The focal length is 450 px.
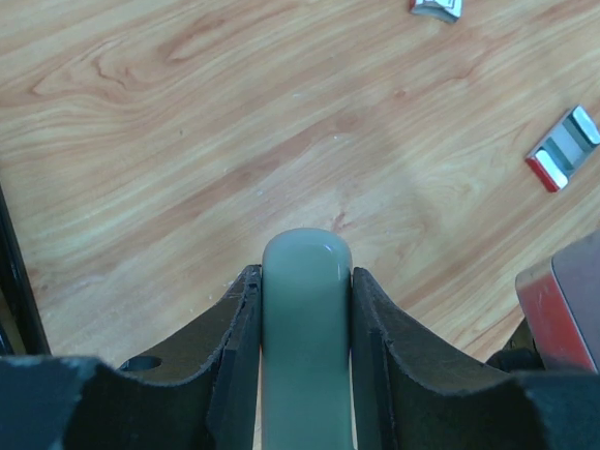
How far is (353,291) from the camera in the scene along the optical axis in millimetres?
125

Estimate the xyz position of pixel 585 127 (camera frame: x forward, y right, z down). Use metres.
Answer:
(0.369, 0.242, -0.083)

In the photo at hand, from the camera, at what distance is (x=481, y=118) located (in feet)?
1.162

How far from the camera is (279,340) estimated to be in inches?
5.17

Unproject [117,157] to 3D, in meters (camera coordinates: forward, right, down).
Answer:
(0.284, -0.115, -0.042)

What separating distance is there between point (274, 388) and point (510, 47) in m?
0.355

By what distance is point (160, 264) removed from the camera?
28.8 centimetres

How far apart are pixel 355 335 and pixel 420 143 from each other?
0.251 m

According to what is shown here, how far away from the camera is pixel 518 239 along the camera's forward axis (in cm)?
35.7

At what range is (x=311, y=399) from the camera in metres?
0.131

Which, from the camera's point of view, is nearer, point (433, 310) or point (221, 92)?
point (221, 92)

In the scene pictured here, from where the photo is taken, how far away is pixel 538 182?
36.5 centimetres

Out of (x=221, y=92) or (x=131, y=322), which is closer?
(x=131, y=322)

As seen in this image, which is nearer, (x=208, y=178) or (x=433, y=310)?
(x=208, y=178)

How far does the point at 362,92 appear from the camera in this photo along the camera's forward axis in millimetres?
329

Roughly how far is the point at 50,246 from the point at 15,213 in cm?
2.8

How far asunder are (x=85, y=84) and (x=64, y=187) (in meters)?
0.066

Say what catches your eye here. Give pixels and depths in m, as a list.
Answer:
- grey-beige rounded bar (306, 323): 0.131 m
